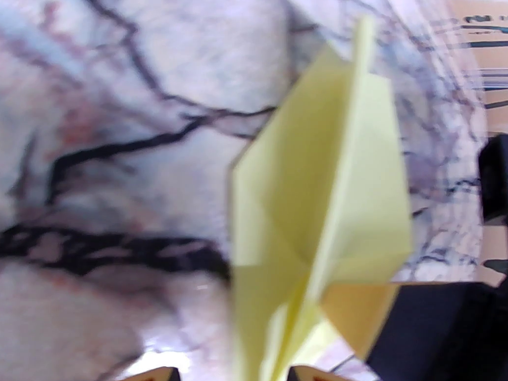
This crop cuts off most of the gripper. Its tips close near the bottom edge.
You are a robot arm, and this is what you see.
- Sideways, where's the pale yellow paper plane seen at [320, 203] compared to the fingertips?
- About 4.7 centimetres right, I think.
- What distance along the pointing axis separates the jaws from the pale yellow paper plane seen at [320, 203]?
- 6.9 centimetres from the fingertips.
